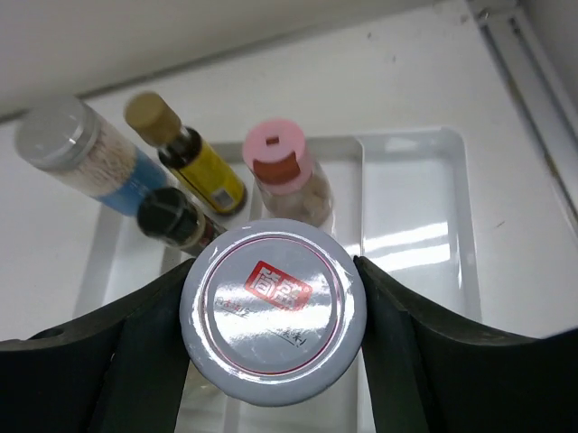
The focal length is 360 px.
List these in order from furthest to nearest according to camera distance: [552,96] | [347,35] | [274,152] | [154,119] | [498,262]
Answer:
[347,35] > [552,96] > [498,262] > [274,152] > [154,119]

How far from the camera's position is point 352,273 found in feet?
0.372

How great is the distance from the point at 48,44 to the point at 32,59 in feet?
0.113

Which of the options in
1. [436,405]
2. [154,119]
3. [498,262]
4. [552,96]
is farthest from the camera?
[552,96]

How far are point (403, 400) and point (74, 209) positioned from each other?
1.424ft

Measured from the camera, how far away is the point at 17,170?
0.452 meters

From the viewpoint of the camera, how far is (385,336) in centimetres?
9.7

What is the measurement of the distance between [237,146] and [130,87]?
0.218 m

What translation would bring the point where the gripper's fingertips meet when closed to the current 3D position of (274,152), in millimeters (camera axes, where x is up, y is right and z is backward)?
(65, -6, -100)

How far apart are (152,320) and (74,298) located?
1.120ft

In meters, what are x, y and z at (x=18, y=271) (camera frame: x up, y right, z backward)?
(-0.059, -0.307, -0.398)

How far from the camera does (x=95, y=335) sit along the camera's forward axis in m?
0.071

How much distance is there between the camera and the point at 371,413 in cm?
26.8

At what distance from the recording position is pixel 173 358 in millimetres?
109

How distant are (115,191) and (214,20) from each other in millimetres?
255

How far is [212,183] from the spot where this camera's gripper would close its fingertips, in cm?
17.1

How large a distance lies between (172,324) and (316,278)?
1.82 inches

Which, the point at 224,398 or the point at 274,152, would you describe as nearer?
the point at 274,152

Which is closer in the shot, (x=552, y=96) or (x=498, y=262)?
(x=498, y=262)

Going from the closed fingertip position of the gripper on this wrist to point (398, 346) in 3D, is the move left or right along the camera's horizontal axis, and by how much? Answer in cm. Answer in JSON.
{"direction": "right", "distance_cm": 3.1}

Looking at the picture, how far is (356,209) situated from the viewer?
33.7cm

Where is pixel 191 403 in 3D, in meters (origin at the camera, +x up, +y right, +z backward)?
(-0.161, -0.086, -0.309)

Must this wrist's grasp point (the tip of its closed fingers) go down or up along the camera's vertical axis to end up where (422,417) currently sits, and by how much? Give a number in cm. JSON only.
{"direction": "down", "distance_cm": 2.0}

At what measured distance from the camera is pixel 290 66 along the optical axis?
0.420 metres

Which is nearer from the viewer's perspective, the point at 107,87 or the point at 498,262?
the point at 498,262

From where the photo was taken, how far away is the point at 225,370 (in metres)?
0.104

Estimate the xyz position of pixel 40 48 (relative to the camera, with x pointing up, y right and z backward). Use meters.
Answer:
(0.204, -0.298, -0.420)
